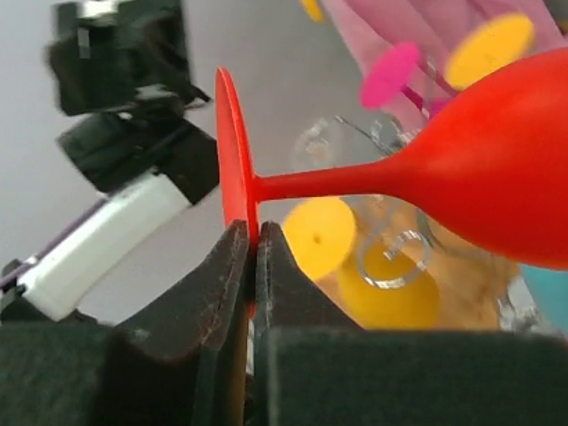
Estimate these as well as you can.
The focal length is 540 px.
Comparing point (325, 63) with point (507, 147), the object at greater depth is point (325, 63).
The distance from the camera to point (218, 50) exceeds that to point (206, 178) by 28.7 centimeters.
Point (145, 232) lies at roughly 54.5 centimeters from the camera.
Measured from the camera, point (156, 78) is 41.9 centimeters away.
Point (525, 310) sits 60.0 centimeters from the camera.
